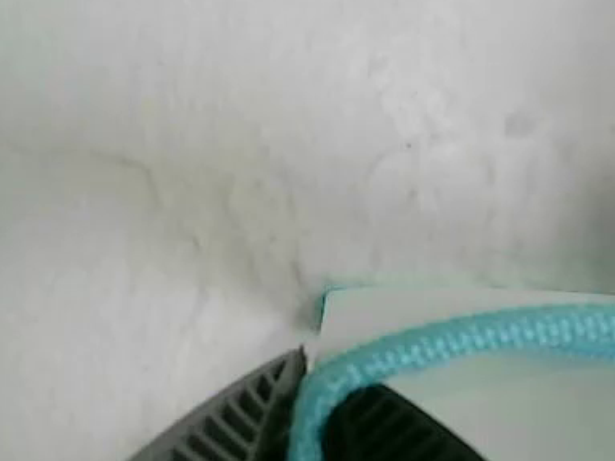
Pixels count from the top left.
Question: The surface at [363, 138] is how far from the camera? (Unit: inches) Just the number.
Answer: 11.8

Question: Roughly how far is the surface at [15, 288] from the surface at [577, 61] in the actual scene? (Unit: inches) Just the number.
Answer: 9.8

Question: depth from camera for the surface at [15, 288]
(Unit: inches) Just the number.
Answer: 11.8

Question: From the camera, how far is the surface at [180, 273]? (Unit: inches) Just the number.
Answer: 11.6

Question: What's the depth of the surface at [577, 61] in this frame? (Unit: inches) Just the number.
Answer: 11.8

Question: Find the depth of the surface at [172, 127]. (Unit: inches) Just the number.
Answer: 11.9

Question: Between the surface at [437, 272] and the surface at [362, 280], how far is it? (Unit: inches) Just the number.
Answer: 1.2

